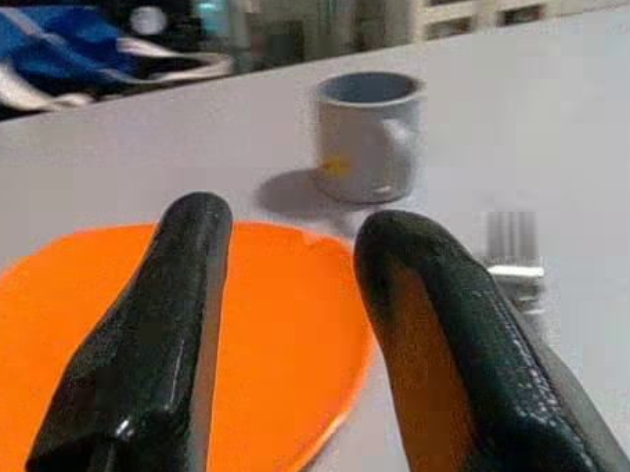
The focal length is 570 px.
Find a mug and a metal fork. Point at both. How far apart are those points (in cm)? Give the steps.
Mug: pixel (369, 110), depth ≈ 36.4 cm
Metal fork: pixel (514, 262), depth ≈ 32.6 cm
Gap in the image plane ≈ 12.1 cm
Depth gap = 36.4 - 32.6 = 3.8 cm
Straight-line distance = √(gap in the image plane² + depth gap²) = √(12.1² + 3.8²) = 12.7 cm
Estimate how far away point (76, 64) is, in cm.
79.9
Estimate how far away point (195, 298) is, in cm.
7.1
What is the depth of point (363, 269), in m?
0.099
